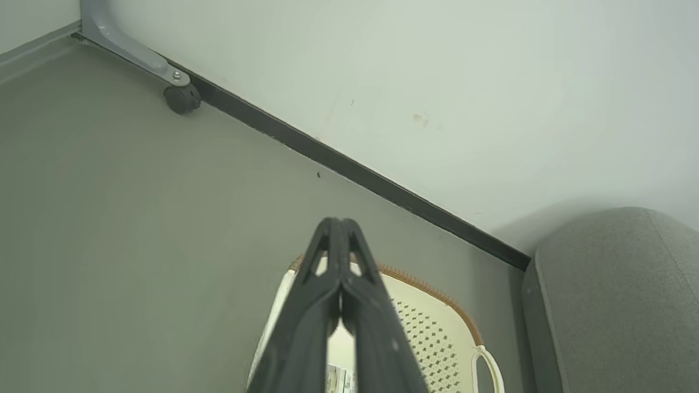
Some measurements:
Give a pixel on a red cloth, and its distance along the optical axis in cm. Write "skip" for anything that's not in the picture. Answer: skip
Could you estimate how far point x=454, y=180 is from the camera? Answer in a sentence. Answer: Seen from the camera, point x=454, y=180 lies at a depth of 77 centimeters.
Find the basket. Give the pixel, then the depth in cm. Write "skip" for anything that's not in the picture. Answer: x=445, y=348, 53 centimeters
Assess if point x=600, y=13 is at a larger distance from the camera than point x=548, y=112. Answer yes or no. Answer: no
